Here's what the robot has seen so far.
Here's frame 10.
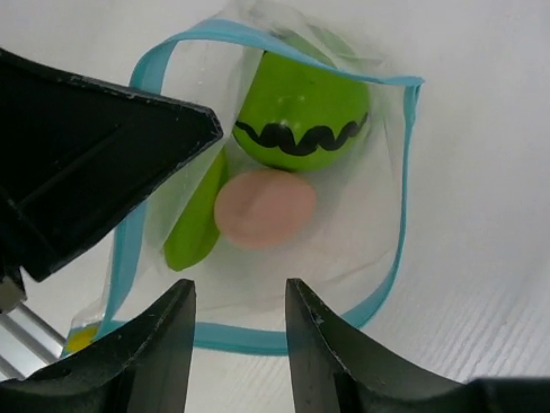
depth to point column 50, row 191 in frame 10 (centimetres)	13.2
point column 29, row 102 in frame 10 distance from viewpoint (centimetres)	12.6
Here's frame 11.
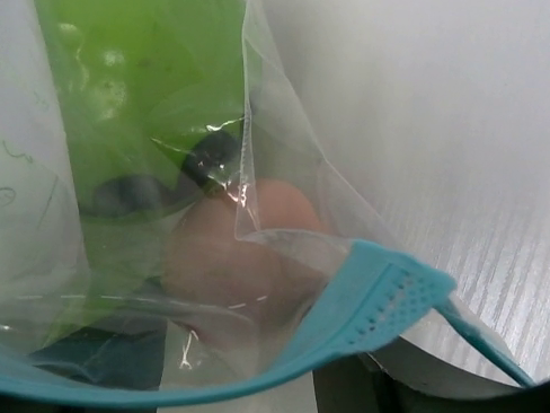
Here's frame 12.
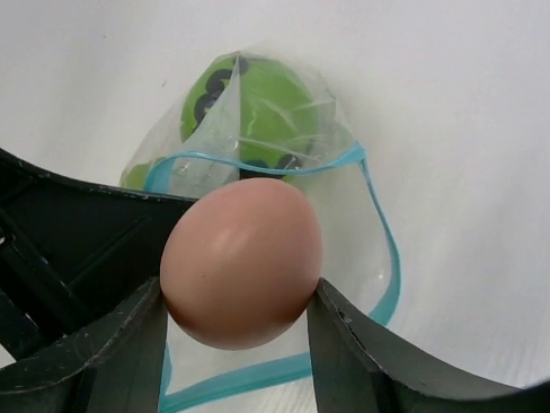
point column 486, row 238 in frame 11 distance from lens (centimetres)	14.7
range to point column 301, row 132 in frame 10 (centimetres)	23.6
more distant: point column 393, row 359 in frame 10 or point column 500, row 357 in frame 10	point column 500, row 357 in frame 10
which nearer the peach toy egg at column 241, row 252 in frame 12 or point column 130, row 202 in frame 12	peach toy egg at column 241, row 252 in frame 12
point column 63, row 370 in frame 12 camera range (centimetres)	7.2
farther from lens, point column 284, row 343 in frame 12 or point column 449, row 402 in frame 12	point column 284, row 343 in frame 12
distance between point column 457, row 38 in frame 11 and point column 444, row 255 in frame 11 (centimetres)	7.2
